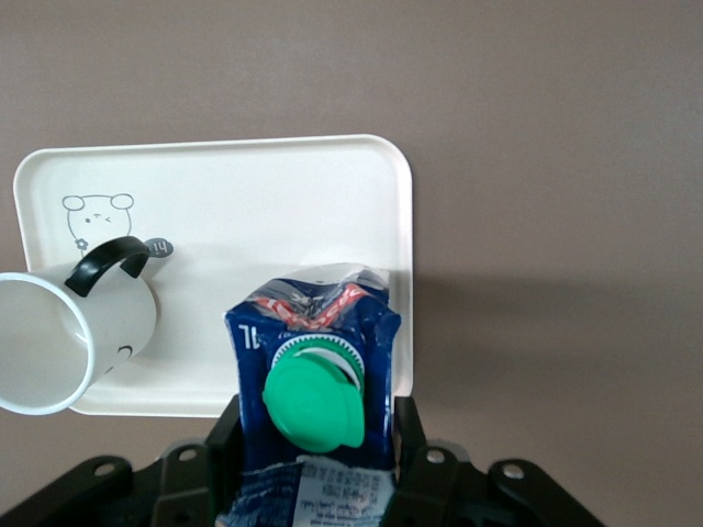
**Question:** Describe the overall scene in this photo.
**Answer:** A black gripper holds a blue carton with a green screw cap above a plain greyish-brown surface. Beneath it lies a white rounded tray with a cartoon animal drawing, and a white mug with a black handle lies on its side over the tray's left edge.

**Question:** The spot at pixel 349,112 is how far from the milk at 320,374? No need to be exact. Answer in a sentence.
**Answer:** distance from the milk at 320,374 to the spot at pixel 349,112 is roughly 9 in

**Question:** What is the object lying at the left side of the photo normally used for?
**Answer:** It is normally used for drinking beverages such as coffee or tea.

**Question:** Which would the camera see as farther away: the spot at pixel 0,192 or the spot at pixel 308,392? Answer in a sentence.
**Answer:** Between the spot at pixel 0,192 and the spot at pixel 308,392, the more distant from the lens is the spot at pixel 0,192.

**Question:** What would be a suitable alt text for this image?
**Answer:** A robotic gripper holds a capped drink carton near a tray and a tipped-over mug.

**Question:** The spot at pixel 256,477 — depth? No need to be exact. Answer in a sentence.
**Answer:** The spot at pixel 256,477 sits 5 in from the camera.

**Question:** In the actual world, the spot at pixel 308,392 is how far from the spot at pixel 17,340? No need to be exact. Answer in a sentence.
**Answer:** Going straight from the spot at pixel 308,392 to the spot at pixel 17,340 covers 12 in.

